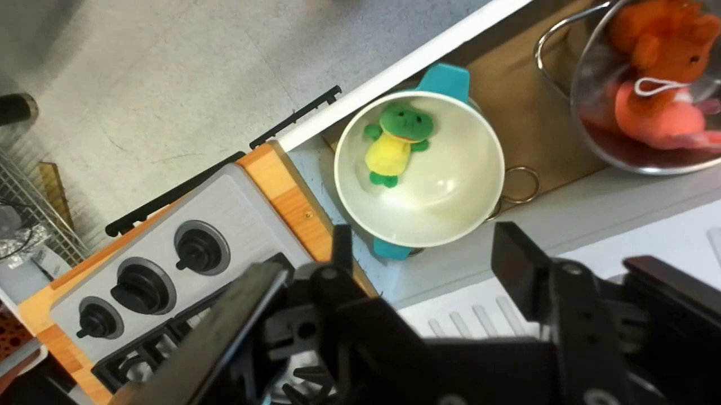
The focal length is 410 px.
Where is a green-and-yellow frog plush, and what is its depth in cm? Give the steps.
Location: (401, 134)
Edge pixels: (369, 169), (419, 110)
Apparent size = √((419 − 369)² + (169 − 110)²) = 77 px
Physical size ≈ 6.5 cm
Distance = focal length × physical size / apparent size = 410 × 6.5 / 77 = 34.6 cm
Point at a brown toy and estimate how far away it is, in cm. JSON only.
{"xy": [662, 31], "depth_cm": 26.3}
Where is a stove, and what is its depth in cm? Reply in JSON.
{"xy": [221, 231], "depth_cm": 32.2}
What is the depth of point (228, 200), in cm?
31.0
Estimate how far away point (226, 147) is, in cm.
99.5
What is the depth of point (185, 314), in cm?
35.6
